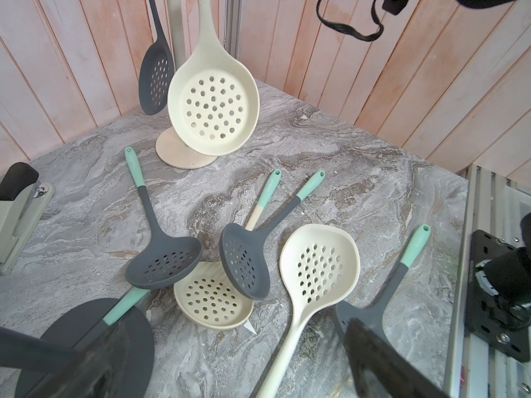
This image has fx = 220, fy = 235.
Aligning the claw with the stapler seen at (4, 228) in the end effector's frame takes 12 inches to the left and 3 inches down.
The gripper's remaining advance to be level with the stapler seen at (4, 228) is 8 inches.
